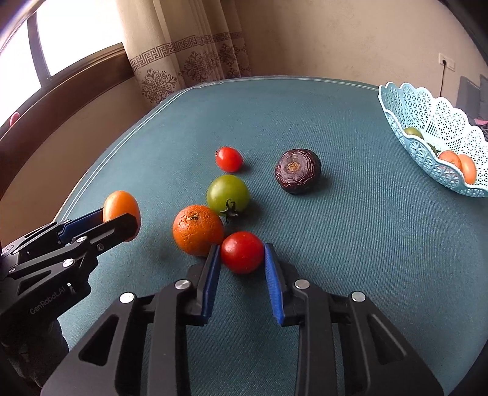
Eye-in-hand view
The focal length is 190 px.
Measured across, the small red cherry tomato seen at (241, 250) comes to 2.8 cm.
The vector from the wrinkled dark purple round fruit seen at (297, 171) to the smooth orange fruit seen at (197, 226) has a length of 9.2 cm.
